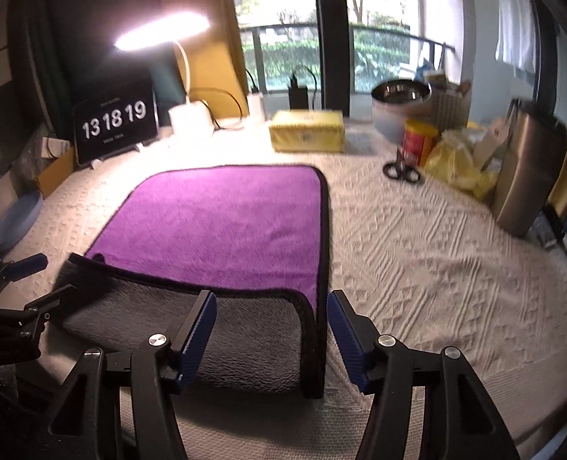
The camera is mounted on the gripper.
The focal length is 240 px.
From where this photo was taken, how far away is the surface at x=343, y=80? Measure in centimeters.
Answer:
Roughly 50.9 centimeters.
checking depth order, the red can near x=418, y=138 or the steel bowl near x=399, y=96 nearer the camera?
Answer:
The red can.
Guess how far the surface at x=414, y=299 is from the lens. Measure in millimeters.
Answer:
Roughly 172 millimeters.
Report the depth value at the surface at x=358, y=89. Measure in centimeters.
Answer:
Roughly 188.4 centimeters.
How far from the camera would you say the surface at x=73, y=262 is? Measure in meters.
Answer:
Roughly 0.163 meters.
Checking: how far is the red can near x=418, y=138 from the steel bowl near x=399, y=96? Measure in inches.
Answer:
Roughly 5.1 inches.
